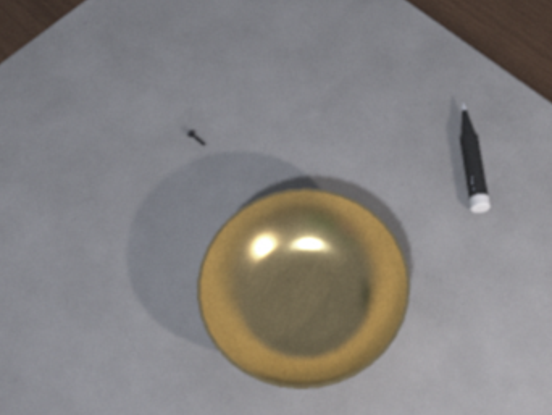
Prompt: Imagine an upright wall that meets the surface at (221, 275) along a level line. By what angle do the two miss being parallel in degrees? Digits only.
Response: 35

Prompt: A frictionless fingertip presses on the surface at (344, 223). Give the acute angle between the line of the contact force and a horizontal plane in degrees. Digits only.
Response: 36

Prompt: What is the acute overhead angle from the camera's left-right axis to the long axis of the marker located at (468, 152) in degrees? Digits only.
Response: 88

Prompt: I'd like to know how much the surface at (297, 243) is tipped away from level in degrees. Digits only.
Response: 35

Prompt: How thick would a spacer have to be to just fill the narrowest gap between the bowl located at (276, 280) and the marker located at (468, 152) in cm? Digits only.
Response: 9

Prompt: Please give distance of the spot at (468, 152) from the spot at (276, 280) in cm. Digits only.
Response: 21

